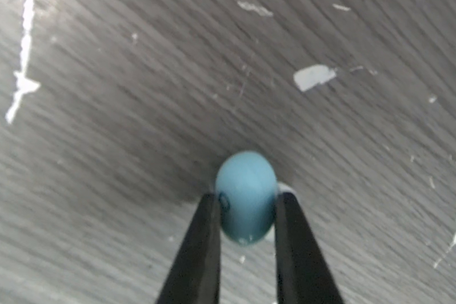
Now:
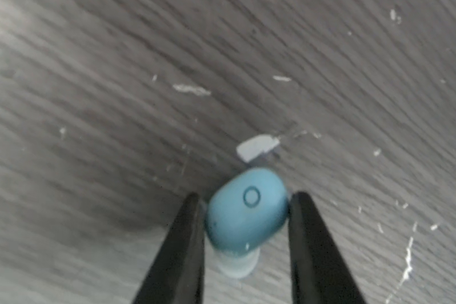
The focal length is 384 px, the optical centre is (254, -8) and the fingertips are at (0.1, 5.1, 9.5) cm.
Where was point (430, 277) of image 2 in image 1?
out of view
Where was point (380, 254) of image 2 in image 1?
[431, 211]
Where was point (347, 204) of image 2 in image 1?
[400, 151]
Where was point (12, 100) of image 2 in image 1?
[93, 0]
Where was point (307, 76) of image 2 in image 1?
[367, 8]
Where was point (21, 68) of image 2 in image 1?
out of view
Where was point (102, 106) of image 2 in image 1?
[171, 16]
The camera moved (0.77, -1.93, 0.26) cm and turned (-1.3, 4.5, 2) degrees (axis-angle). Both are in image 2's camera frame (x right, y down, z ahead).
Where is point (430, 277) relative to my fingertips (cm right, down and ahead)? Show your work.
Same point in image 1: out of view, so can't triangulate
Depth: about 13.7 cm
Right of the camera: about 6.3 cm
Down from the camera: about 9.5 cm
Offset = (right, down, depth) - fingertips = (6.3, 9.5, 13.7) - (0.1, 5.1, 9.5) = (6.2, 4.4, 4.2) cm
Would the fingertips close on that exact spot? no
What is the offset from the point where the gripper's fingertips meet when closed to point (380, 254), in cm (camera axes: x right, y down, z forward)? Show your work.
Same point in image 1: (431, 211)
Lens distortion: small
Corrected for the turn = (431, 211) rotated by (1.3, -4.5, -2) degrees = (401, 187)
Disparity in y = 187 - 254 = -67 px
Pixels from centre = 187 - (-8) = 195 px
Depth = (focal length * move down - pixels from centre * move ahead) / disparity = (384 * (-1.93) - 195 * 0.26) / (-67) = (-741.12 - 50.7) / (-67) = -791.82 / (-67) = 11.8 cm
Right of the camera: about 3.9 cm
Down from the camera: about 7.5 cm
Offset = (right, down, depth) - fingertips = (3.9, 7.5, 11.8) - (0.1, 5.1, 9.5) = (3.8, 2.4, 2.3) cm
Would the fingertips close on that exact spot? no
